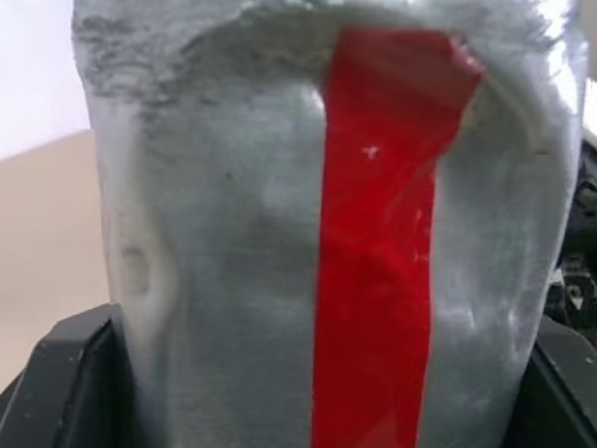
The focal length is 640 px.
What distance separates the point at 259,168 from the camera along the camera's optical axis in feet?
0.19

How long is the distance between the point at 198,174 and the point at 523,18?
0.108 feet

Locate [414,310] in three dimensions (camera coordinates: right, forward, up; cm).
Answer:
(1.1, 6.2, -0.8)

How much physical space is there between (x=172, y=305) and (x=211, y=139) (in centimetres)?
1.7

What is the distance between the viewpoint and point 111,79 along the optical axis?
0.06 meters

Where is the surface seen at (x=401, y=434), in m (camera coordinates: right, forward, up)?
(0.011, 0.067, -0.022)

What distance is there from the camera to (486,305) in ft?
0.21

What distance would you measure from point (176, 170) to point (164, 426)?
0.03m

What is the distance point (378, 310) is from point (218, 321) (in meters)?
0.02

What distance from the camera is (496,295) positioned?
0.07 m

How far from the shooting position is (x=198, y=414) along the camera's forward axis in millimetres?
66

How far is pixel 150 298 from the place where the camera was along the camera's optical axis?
63 millimetres

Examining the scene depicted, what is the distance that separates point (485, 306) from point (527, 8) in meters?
0.03

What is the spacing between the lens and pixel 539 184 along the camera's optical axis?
0.07m

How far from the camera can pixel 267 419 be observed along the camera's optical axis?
6.5 cm

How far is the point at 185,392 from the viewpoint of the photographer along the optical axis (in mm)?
65

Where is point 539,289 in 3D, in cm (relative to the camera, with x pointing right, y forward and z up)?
(2.5, 6.9, -0.7)
